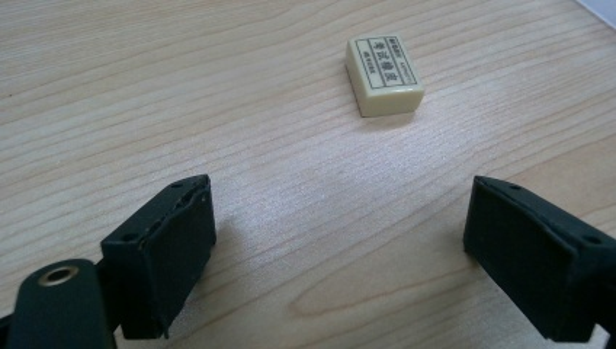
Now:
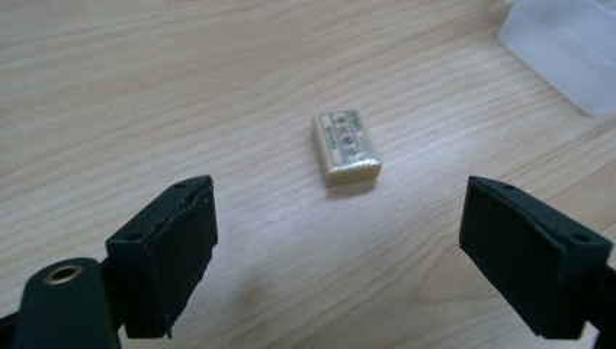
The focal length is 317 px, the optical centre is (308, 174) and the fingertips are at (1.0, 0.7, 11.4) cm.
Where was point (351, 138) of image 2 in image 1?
[391, 63]
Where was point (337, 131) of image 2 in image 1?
[376, 56]
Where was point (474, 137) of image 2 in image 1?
[522, 74]
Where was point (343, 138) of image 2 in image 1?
[382, 63]
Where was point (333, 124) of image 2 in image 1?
[371, 49]
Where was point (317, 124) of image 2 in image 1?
[353, 49]
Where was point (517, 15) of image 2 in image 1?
out of view
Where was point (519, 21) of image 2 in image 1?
out of view
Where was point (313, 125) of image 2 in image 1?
[347, 52]
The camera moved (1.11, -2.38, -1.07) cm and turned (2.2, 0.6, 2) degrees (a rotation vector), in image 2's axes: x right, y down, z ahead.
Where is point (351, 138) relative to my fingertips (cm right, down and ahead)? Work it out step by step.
Same point in image 1: (391, 63)
Lens distortion: small
With the camera's turn undone = (391, 63) rotated by (-2.2, -0.6, -2) degrees = (383, 74)
Shift in y = 74 - 138 = -64 px
Pixels from centre = 74 - 174 = -100 px
Depth = (focal length * move down - pixels from centre * move ahead) / shift = (317 * (-2.38) - (-100) * (-1.07)) / (-64) = (-754.46 - 107) / (-64) = -861.46 / (-64) = 13.5 cm
Right of the camera = (x - centre x) * depth / focal length = (351 - 308) * 13.5 / 317 = 1.8 cm
Down from the camera = (y - centre y) * depth / focal length = (138 - 174) * 13.5 / 317 = -1.5 cm
Offset = (right, down, depth) - fingertips = (1.8, -1.5, 13.5) - (1.0, 0.7, 11.4) = (0.8, -2.2, 2.1) cm
Would closing now pinch that exact spot? no
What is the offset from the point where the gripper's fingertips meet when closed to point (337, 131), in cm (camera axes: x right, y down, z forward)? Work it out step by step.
Same point in image 1: (376, 56)
Lens distortion: small
With the camera's turn undone = (376, 56) rotated by (-2.2, -0.6, -2) degrees = (368, 68)
Shift in y = 68 - 131 = -63 px
Pixels from centre = 68 - 174 = -106 px
Depth = (focal length * move down - pixels from centre * move ahead) / shift = (317 * (-2.38) - (-106) * (-1.07)) / (-63) = (-754.46 - 113.42) / (-63) = -867.88 / (-63) = 13.8 cm
Right of the camera = (x - centre x) * depth / focal length = (337 - 308) * 13.8 / 317 = 1.3 cm
Down from the camera = (y - centre y) * depth / focal length = (131 - 174) * 13.8 / 317 = -1.9 cm
Offset = (right, down, depth) - fingertips = (1.3, -1.9, 13.8) - (1.0, 0.7, 11.4) = (0.3, -2.6, 2.4) cm
Would closing now pinch that exact spot? no
